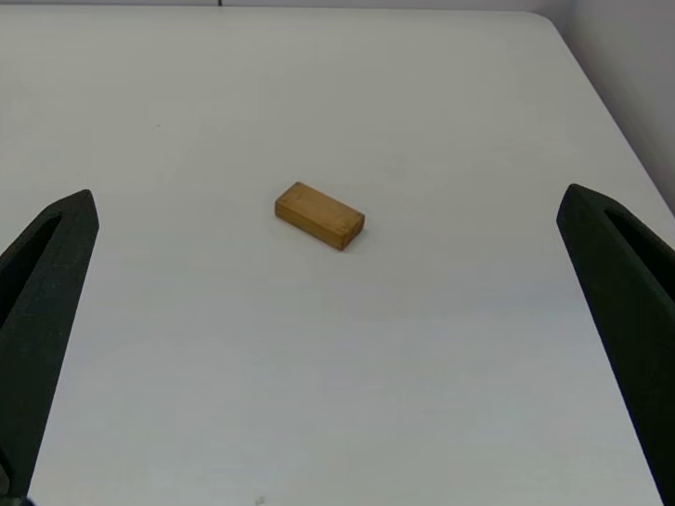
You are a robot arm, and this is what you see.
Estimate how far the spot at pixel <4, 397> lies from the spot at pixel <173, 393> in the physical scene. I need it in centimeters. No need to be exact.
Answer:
27
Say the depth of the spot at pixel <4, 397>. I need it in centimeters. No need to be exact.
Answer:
8
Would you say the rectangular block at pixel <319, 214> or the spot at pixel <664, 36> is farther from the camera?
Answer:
spot at pixel <664, 36>
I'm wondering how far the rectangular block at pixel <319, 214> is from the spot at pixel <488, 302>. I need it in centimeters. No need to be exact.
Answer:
13
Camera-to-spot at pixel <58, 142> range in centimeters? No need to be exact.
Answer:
49
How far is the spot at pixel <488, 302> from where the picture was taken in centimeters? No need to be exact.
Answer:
41
